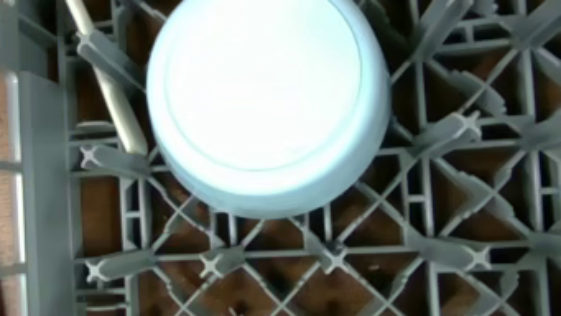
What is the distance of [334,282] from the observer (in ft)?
0.99

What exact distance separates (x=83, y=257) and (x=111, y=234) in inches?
0.90

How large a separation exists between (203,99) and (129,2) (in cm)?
11.7

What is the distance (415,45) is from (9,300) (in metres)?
0.24

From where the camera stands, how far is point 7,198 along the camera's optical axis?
25.3cm

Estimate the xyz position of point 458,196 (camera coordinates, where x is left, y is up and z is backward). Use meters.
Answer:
(-0.090, -0.021, -0.296)

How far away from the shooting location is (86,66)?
1.044 ft

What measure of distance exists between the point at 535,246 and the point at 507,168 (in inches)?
1.58

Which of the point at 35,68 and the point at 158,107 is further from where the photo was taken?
the point at 35,68

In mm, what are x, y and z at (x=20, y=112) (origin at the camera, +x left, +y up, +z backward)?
(134, 24, -259)

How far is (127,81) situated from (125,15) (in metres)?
0.05

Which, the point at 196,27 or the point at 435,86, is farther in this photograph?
the point at 435,86

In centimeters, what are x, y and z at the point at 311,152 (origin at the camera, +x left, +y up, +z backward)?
(-1.2, 0.2, -22.2)

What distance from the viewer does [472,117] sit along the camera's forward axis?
8.58 inches

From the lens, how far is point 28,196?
0.848ft

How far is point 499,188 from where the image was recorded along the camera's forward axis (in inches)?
11.47

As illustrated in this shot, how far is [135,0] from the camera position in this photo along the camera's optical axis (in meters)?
0.31

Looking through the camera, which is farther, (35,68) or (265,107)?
(35,68)

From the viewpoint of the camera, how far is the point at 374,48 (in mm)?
229

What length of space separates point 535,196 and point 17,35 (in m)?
0.28

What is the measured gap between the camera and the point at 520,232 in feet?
0.95
